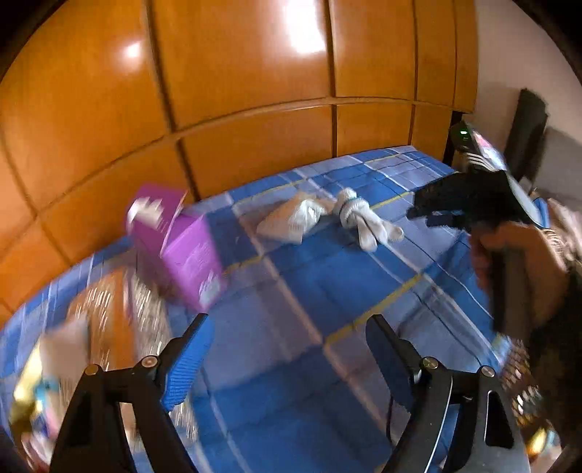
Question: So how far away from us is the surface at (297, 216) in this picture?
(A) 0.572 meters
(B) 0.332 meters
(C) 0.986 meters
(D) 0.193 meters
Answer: (B) 0.332 meters

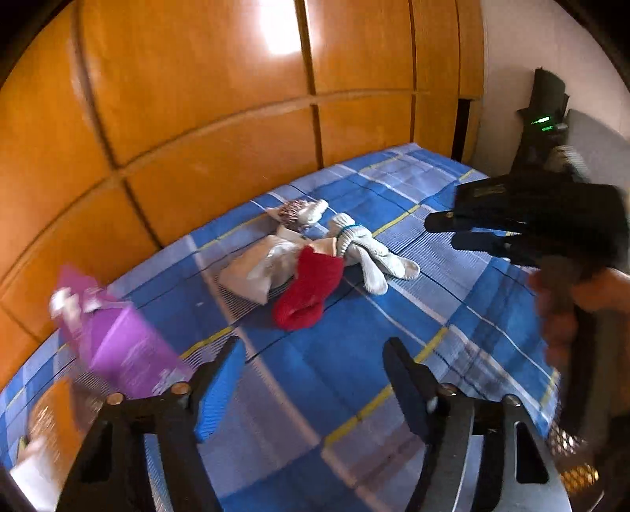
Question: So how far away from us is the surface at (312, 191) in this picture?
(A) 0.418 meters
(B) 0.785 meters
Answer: (A) 0.418 meters

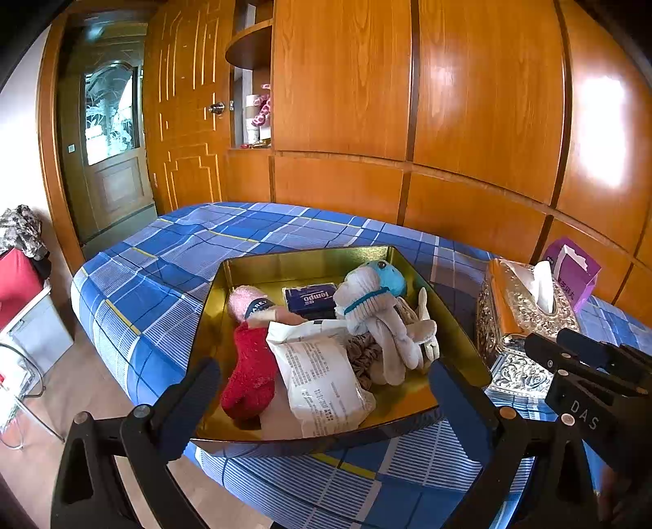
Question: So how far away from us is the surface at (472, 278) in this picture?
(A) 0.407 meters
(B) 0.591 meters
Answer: (A) 0.407 meters

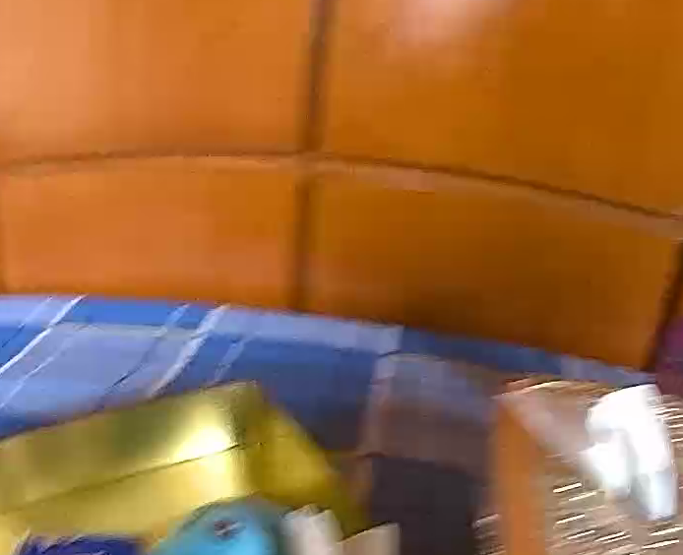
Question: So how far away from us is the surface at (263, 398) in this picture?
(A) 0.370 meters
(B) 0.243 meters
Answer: (A) 0.370 meters

